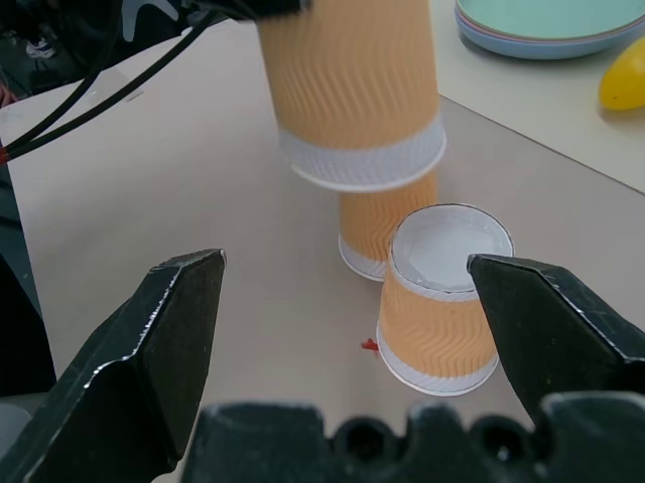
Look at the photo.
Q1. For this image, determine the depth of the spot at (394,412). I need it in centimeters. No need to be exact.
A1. 21

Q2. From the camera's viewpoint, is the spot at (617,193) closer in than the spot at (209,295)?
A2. no

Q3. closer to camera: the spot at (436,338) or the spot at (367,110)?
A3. spot at (367,110)

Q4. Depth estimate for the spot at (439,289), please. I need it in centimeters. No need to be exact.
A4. 16

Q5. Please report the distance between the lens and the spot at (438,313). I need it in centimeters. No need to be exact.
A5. 17

